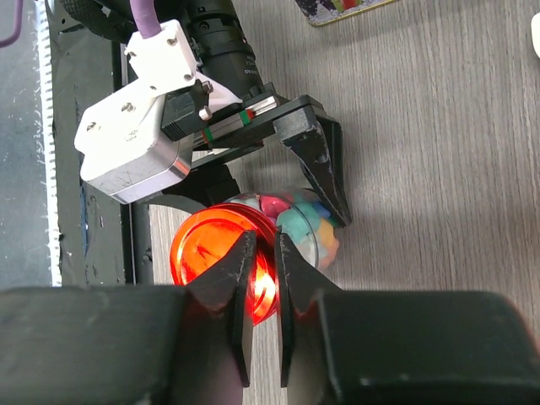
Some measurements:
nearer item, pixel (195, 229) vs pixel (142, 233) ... Pixel (195, 229).
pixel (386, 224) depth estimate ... 0.252 m.
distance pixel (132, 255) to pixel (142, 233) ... 0.029 m.
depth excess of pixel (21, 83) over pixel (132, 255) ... 0.057 m.
